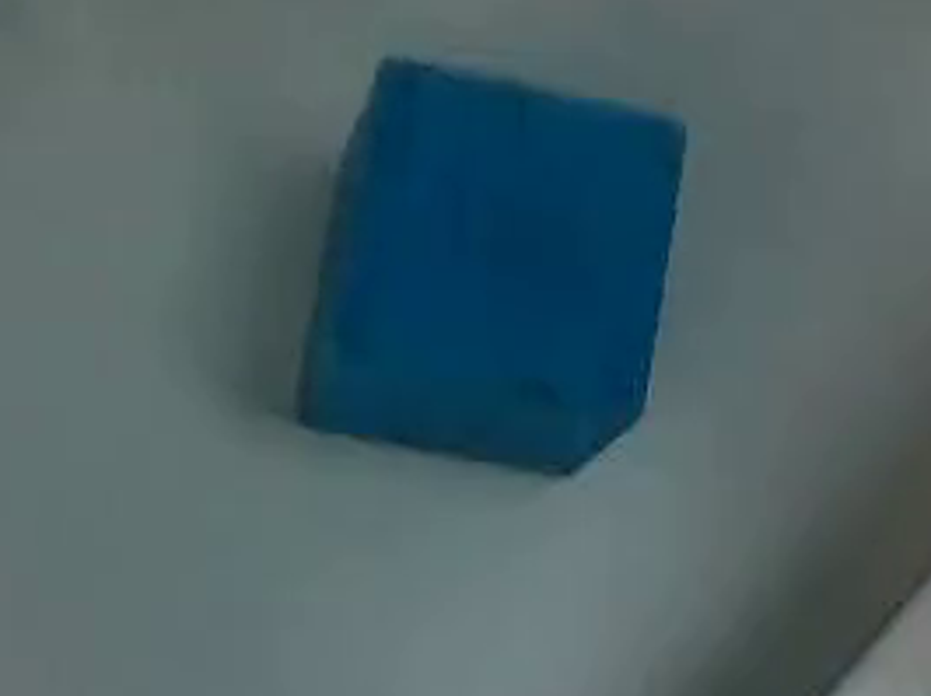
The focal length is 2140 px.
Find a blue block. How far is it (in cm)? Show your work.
Pixel: (488, 313)
Edges: (331, 239), (658, 302)
Size in the image = sqrt((658 - 331)^2 + (302 - 239)^2) = 333 px
Physical size ≈ 5.2 cm
Distance from the camera = focal length * physical size / size in the image = 2140 * 5.2 / 333 = 33.4 cm
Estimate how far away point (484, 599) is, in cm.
36.9
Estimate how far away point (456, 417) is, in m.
0.35
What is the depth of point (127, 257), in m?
0.39
